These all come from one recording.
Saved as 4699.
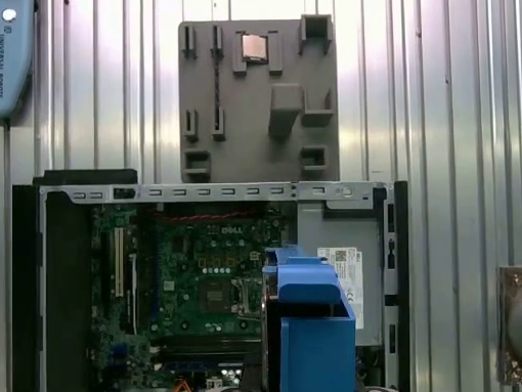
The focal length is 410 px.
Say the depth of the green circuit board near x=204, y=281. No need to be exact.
52 centimetres
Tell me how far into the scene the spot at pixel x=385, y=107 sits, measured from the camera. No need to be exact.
55 centimetres
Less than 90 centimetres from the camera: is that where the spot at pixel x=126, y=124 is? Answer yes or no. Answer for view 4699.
Yes
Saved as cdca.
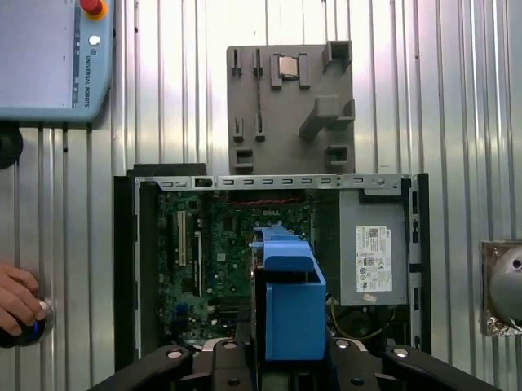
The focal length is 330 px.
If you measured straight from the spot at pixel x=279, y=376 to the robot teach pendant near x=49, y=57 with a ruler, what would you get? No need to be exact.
59 centimetres
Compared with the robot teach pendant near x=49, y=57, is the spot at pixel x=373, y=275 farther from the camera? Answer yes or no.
No
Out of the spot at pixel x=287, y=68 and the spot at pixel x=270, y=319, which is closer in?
The spot at pixel x=270, y=319
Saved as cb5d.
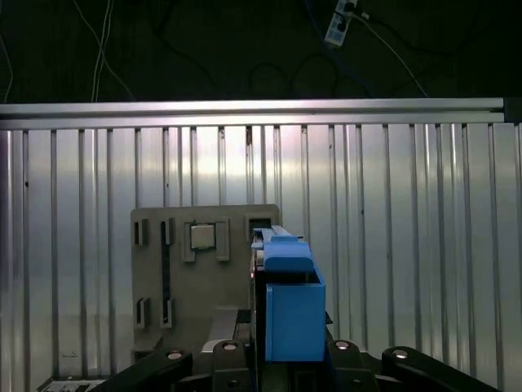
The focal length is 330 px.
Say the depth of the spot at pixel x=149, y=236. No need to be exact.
45 centimetres
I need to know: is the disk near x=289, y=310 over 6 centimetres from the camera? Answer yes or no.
Yes
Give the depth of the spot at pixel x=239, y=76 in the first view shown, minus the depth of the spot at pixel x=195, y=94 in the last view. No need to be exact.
-76 centimetres
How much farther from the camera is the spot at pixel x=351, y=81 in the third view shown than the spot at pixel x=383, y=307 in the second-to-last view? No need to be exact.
83 centimetres
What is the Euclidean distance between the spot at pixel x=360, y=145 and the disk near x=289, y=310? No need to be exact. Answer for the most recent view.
41 centimetres
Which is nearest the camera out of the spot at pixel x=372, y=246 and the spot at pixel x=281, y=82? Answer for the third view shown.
The spot at pixel x=372, y=246
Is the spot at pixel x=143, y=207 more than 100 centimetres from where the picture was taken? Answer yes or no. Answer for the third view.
No
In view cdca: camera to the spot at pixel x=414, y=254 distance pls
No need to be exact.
37 centimetres
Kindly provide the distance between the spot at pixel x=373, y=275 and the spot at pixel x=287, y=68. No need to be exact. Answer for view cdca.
35 centimetres
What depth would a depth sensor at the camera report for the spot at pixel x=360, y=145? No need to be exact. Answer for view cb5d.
48 centimetres
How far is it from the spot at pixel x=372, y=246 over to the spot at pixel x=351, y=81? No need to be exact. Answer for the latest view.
104 centimetres
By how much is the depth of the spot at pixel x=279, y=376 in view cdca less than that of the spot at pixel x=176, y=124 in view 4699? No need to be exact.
44 centimetres
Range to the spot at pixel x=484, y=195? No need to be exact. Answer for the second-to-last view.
55 centimetres
